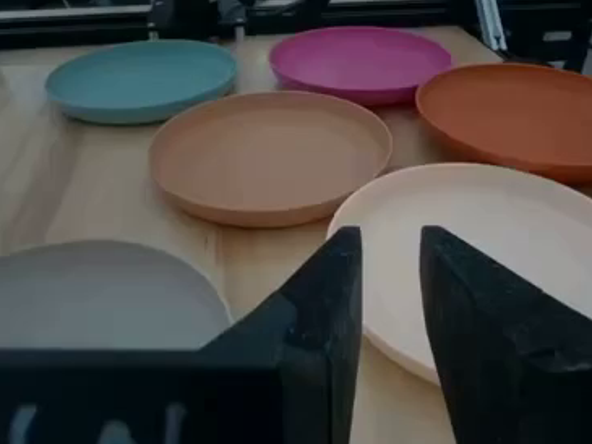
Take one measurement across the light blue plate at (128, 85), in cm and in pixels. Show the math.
Physical size ~ 17.7 cm
Edges: (46, 90), (233, 75)
Apparent size = sqrt((233 - 46)**2 + (90 - 75)**2) = 188 px
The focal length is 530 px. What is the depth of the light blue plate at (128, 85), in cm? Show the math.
Depth = focal length * physical size / apparent size = 530 * 17.7 / 188 = 49.9 cm
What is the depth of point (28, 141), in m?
0.447
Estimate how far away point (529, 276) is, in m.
0.308
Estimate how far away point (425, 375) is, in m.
0.242
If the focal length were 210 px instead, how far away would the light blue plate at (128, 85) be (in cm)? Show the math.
Depth = focal length * physical size / apparent size = 210 * 17.7 / 188 = 19.8 cm
